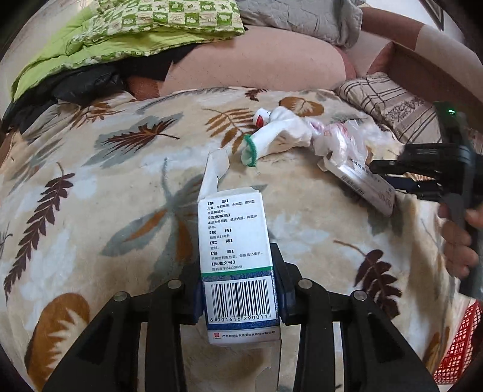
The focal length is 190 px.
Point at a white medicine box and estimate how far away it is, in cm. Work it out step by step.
Location: (234, 229)
Opposite edges: (199, 249), (268, 242)
Size in pixels = sqrt((268 - 199)^2 + (249 - 242)^2) = 69 px
Actual size: about 3.3 cm
Depth = focal length * actual size / size in pixels = 190 * 3.3 / 69 = 9.1 cm
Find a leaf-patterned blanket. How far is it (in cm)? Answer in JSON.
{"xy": [91, 181], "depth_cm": 16.9}
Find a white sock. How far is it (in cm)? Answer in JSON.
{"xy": [272, 136], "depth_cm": 17.2}
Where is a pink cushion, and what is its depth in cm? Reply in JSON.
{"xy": [257, 60], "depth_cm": 39.1}
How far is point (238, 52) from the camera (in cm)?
36.7
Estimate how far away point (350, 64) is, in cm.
46.9
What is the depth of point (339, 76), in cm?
46.5
